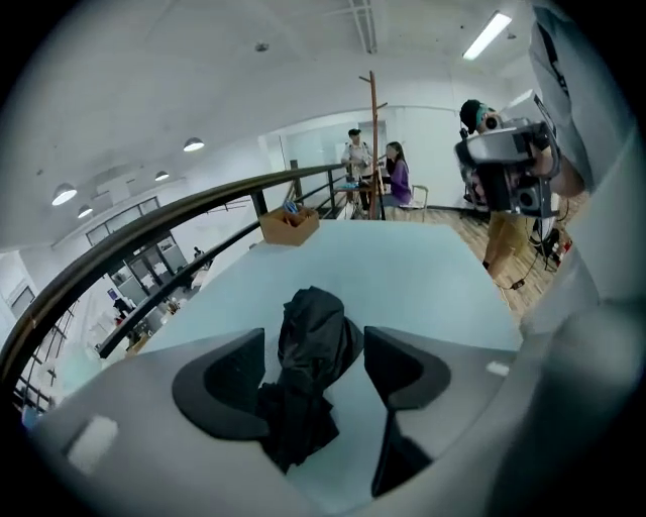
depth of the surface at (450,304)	25.2 centimetres.
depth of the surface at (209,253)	55.1 centimetres.
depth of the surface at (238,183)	61.0 centimetres.
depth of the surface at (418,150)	263.4 centimetres.
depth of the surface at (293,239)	54.5 centimetres.
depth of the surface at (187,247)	594.7 centimetres.
